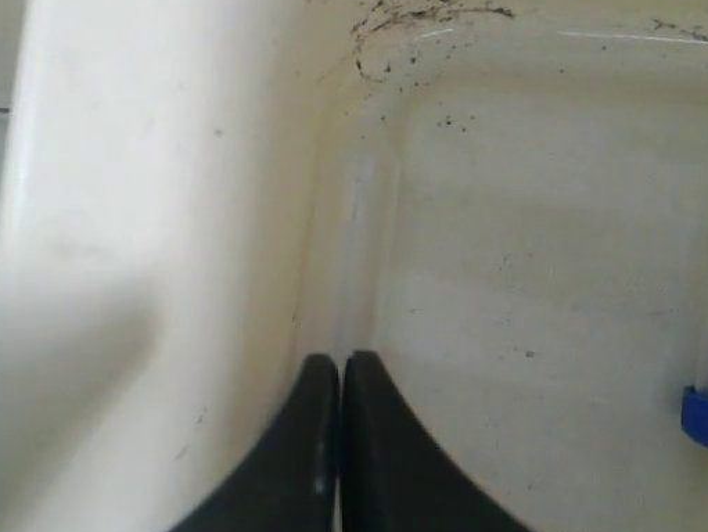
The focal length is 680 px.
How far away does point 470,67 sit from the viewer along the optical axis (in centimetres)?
22.9

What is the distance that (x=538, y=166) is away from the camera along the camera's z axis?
22.6 cm

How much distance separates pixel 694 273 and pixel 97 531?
0.18m

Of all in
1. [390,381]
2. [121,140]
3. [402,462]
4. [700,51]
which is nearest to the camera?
[402,462]

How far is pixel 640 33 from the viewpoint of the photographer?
21.2 centimetres

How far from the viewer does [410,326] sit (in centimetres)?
24.3

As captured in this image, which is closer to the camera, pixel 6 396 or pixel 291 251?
pixel 6 396

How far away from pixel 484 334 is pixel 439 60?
0.10m

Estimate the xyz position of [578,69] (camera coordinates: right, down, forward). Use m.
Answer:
(0.073, -0.064, 0.221)

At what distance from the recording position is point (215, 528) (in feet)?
0.23

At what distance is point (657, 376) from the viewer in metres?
0.22

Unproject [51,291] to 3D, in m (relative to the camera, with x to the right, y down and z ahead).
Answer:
(-0.058, 0.005, 0.131)

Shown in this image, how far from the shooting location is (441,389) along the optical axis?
0.792ft

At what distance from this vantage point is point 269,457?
8.4 centimetres

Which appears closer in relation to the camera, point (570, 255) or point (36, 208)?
point (36, 208)

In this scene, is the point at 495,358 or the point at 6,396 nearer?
the point at 6,396

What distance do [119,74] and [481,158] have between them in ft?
0.43

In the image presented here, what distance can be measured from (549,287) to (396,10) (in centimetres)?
10.2

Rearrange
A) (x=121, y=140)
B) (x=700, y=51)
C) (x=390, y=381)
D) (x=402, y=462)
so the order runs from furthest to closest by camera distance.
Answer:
(x=700, y=51) → (x=121, y=140) → (x=390, y=381) → (x=402, y=462)

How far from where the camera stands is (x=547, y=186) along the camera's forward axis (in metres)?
0.23

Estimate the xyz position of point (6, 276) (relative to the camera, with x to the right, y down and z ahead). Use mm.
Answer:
(-61, 2, 121)

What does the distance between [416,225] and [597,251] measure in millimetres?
60

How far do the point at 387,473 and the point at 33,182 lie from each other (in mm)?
83
